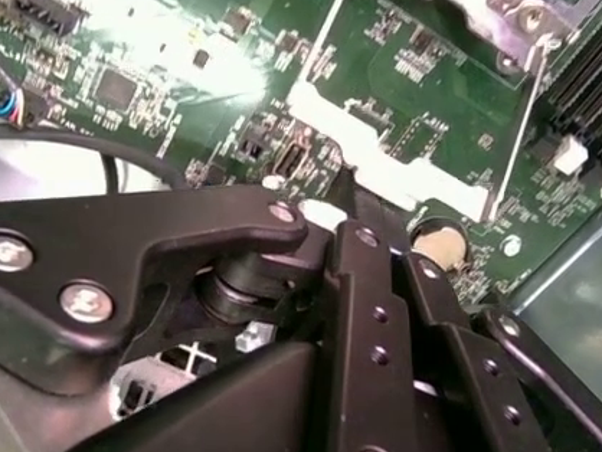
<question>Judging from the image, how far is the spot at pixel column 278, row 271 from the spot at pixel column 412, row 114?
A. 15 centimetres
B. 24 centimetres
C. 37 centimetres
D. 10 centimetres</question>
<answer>D</answer>
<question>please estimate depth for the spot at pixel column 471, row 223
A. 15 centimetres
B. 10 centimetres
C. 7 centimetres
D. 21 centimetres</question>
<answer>D</answer>
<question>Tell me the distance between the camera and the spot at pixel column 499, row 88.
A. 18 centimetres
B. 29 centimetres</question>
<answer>A</answer>
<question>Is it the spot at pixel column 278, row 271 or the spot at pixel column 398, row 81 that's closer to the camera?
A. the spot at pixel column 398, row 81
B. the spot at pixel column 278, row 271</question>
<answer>B</answer>
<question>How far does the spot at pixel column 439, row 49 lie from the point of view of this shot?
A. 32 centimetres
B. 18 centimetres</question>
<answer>B</answer>
